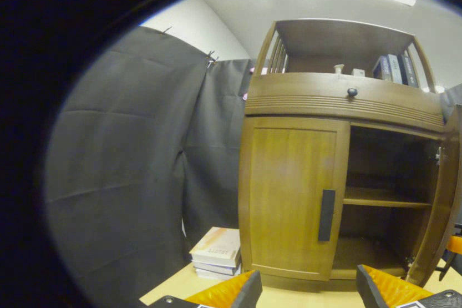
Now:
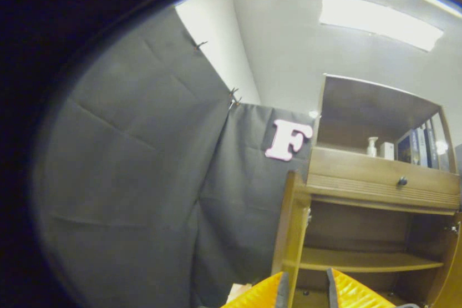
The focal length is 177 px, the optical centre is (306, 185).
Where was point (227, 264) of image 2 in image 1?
[211, 206]
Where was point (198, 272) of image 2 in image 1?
[191, 222]
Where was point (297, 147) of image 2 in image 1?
hidden
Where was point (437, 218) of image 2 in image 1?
[423, 147]
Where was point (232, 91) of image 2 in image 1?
[209, 53]
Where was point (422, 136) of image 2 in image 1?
[395, 61]
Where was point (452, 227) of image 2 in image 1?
[435, 156]
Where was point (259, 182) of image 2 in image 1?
[239, 126]
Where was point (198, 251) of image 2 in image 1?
[189, 200]
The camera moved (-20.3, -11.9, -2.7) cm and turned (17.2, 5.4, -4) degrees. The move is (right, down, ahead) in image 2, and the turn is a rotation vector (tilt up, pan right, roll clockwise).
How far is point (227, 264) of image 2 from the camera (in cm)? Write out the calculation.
Same point in image 1: (211, 206)
Lens distortion: too large to triangulate
Depth ≈ 87.0 cm
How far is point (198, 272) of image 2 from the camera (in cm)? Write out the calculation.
Same point in image 1: (191, 222)
Lens distortion: too large to triangulate
Depth ≈ 79.7 cm
